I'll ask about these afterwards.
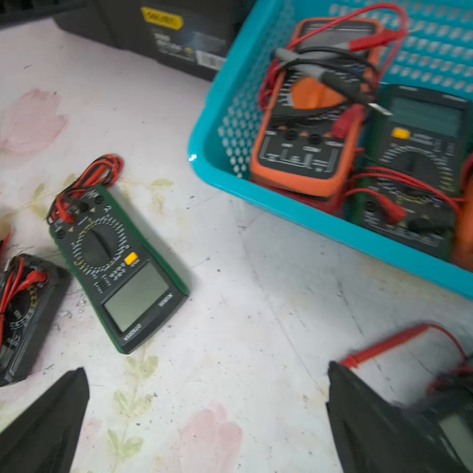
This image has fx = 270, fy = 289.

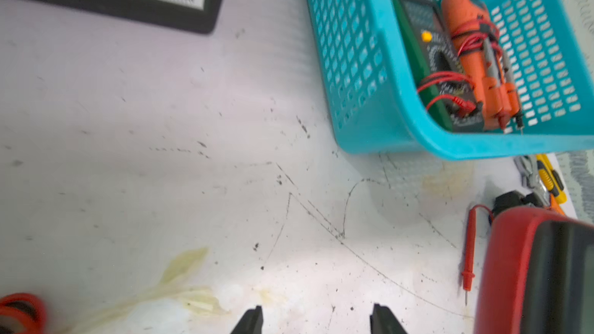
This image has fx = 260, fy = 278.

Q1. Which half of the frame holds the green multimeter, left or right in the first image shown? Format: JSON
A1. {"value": "left"}

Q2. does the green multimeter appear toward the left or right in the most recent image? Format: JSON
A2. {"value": "right"}

